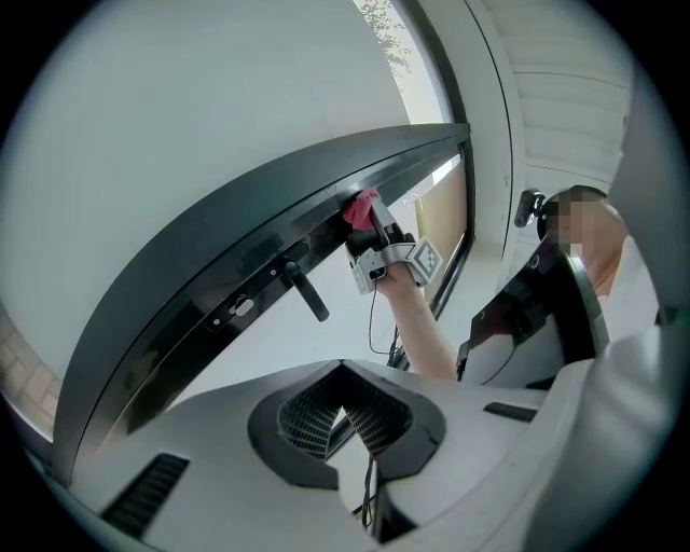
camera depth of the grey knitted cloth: not visible
depth at the cloth: 278 mm
